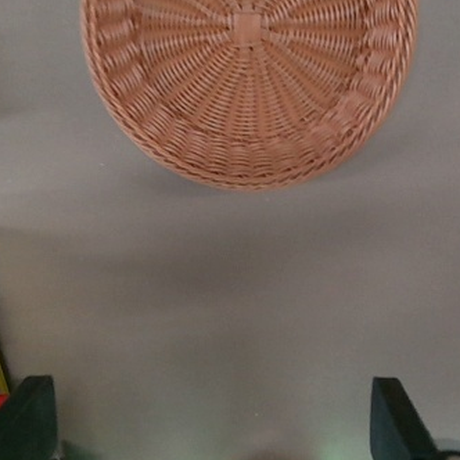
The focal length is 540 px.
Q1. In the end effector's frame, what displacement reaches the basket weave (centimetres)?
A1. 0.6 to the right / 18.5 up / 37.5 forward

